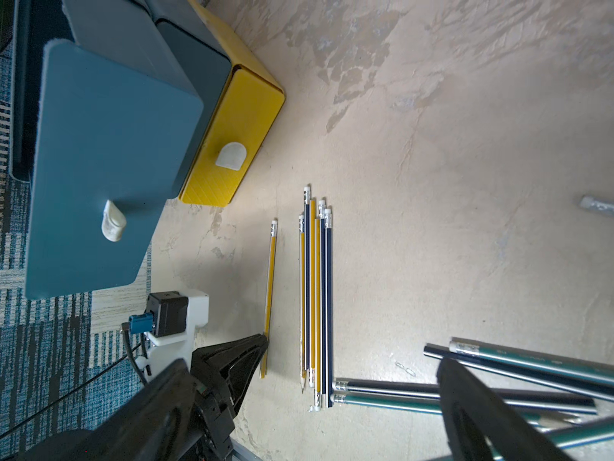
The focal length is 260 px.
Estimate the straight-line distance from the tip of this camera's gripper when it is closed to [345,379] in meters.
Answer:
0.187

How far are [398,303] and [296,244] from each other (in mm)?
134

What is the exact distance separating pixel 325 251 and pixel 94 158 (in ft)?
0.654

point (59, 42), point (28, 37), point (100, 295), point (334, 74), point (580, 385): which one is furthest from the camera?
point (100, 295)

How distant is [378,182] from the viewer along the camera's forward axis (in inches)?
9.47

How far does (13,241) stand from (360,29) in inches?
28.92

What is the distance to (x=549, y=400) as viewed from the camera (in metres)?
0.156

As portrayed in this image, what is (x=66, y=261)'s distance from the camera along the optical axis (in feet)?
0.626

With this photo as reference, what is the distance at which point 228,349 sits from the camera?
11.23 inches

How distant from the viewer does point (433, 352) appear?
0.658 ft

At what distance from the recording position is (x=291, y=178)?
1.050 feet

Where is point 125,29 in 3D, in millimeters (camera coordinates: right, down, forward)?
(-112, -116, 162)

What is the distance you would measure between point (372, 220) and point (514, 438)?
191 millimetres

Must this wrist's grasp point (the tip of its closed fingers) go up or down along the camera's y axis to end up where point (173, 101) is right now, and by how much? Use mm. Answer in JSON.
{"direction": "up", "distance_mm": 119}

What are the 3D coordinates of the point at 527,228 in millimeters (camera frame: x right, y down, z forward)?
(146, -1, 167)

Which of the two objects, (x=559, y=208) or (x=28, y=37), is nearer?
(x=559, y=208)

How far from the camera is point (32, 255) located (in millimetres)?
175

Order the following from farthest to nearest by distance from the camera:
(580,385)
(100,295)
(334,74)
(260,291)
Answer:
(100,295), (260,291), (334,74), (580,385)

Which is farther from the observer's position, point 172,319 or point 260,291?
point 260,291

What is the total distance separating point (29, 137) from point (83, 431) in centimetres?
23.8

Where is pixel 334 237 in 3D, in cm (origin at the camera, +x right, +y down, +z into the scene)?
(3.0, 0.6, 27.3)

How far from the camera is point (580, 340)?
149 mm

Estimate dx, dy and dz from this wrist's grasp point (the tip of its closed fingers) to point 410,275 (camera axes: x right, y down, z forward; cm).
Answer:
(8.5, -1.5, 12.2)

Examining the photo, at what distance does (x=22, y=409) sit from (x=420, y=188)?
2.646ft

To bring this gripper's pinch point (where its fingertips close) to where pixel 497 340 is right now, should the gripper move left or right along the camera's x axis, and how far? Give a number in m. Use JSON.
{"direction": "right", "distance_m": 0.129}

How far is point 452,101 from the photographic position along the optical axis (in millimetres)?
200
